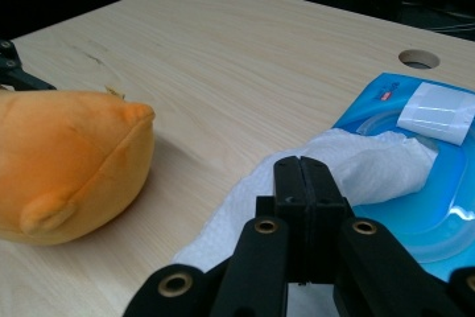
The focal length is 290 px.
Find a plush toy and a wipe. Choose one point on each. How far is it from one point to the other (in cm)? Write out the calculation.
Plush toy: pixel (71, 139), depth: about 17.5 cm
Wipe: pixel (380, 164), depth: about 14.5 cm
Gap in the image plane: about 17.9 cm
Depth gap = 17.5 - 14.5 = 3.0 cm
Total distance = sqrt(gap in the image plane^2 + depth gap^2) = sqrt(17.9^2 + 3.0^2) = 18.1 cm
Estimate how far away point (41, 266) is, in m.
0.208
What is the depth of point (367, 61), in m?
0.364
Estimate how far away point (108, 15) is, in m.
0.517
